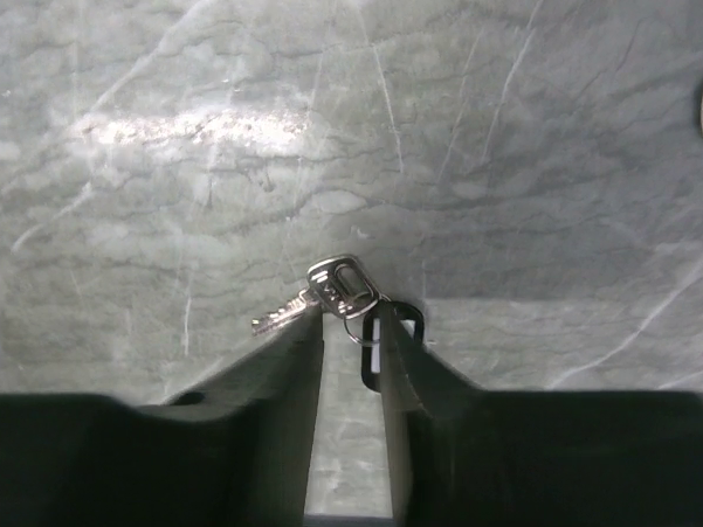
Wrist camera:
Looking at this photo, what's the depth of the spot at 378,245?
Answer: Approximately 14.9 cm.
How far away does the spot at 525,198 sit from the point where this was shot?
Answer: Roughly 13.5 cm from the viewpoint.
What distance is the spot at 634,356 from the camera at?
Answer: It's roughly 16.6 cm from the lens.
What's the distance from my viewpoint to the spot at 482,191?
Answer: Close to 13.5 cm.
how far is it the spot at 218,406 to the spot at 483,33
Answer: Roughly 10.3 cm in a straight line.
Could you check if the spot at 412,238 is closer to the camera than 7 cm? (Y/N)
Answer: N
